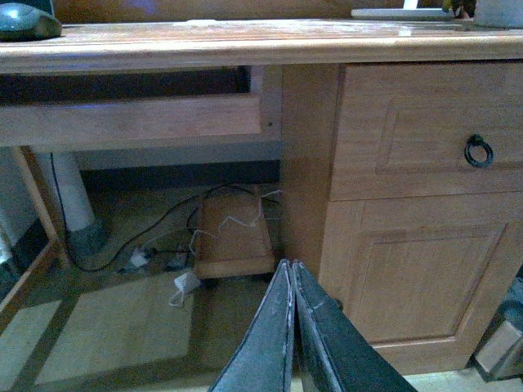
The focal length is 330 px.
Query: Give the along-axis distance from the fingertip plane to the dark grey mouse seen at (24,22). Tell me briefly.
Result: Looks like 345 mm.
Query: Tell me the sideways offset of the dark grey mouse seen at (24,22) relative to the end effector. Answer in a sentence.
Result: It's 280 mm left.
